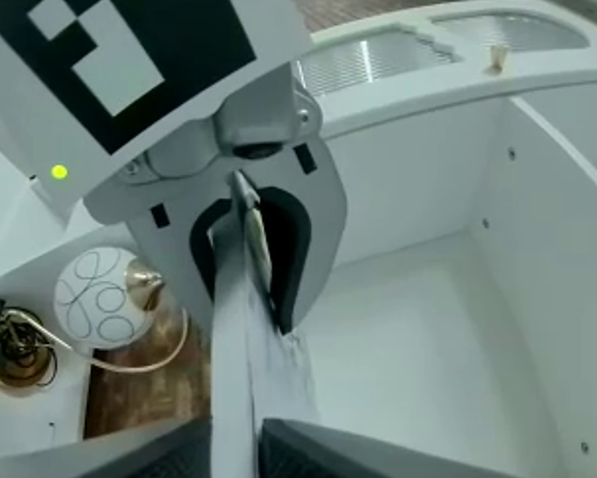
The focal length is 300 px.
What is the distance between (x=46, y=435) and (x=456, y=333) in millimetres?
723

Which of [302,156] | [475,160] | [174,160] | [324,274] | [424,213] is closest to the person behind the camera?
[174,160]

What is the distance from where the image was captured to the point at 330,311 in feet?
1.47

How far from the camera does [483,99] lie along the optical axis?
293 mm

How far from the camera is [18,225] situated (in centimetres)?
45.1

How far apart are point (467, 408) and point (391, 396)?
0.10 m

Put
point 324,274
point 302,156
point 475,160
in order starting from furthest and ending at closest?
point 475,160 → point 324,274 → point 302,156

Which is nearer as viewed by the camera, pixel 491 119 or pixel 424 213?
pixel 491 119

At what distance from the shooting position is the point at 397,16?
44.3 centimetres

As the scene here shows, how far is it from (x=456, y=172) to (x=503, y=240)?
0.11 m

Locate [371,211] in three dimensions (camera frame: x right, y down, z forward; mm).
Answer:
(96, -37, 400)

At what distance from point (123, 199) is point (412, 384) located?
39.7cm

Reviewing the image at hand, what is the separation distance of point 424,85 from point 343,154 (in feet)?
0.37

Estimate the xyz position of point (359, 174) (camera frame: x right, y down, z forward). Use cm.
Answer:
(7.0, -7.4, 34.6)

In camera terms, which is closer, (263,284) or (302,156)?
(302,156)

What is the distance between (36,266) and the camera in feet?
1.11

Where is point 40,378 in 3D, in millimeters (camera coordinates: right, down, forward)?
(-470, 253, 386)

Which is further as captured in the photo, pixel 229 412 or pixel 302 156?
pixel 302 156

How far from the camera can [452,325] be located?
39.6 centimetres

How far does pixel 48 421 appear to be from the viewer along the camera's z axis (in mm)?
377

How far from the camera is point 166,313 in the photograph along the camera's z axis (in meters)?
0.58

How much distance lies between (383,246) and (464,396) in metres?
0.24

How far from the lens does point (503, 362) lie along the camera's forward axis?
350 mm
